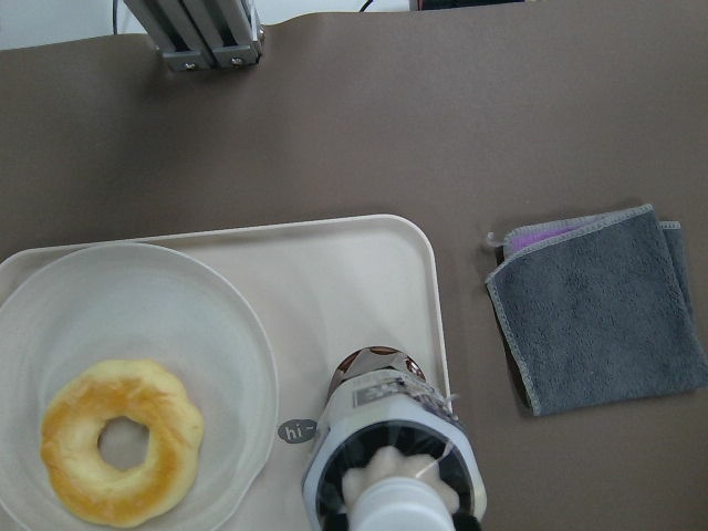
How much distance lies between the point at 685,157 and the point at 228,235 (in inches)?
12.98

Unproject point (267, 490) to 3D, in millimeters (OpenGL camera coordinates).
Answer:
(-59, -153, -344)

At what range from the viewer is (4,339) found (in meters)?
0.336

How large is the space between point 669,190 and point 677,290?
2.83 inches

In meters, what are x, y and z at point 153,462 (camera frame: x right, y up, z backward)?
(-0.126, -0.124, -0.318)

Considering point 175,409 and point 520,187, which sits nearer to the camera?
point 175,409

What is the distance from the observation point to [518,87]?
1.217ft

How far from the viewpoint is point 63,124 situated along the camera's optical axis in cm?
37.0

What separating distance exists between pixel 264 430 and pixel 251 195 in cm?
16.2

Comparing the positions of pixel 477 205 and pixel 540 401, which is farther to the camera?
pixel 477 205

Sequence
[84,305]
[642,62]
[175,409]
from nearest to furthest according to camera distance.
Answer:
[175,409] → [84,305] → [642,62]

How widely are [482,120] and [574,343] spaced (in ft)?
0.555

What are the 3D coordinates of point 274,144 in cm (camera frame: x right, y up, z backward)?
(-5.8, 8.6, -36.8)

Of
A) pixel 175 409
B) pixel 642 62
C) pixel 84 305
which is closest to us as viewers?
pixel 175 409

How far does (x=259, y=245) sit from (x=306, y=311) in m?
0.057

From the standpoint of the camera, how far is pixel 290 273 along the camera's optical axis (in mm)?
358

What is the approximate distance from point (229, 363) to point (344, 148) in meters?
0.170

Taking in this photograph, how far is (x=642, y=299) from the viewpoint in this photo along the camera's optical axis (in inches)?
13.78

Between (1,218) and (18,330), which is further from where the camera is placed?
(1,218)

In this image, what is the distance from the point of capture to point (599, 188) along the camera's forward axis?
364 millimetres

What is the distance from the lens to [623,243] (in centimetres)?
35.3

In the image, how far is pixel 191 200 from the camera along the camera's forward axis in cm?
36.3

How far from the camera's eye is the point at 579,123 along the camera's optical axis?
1.209ft
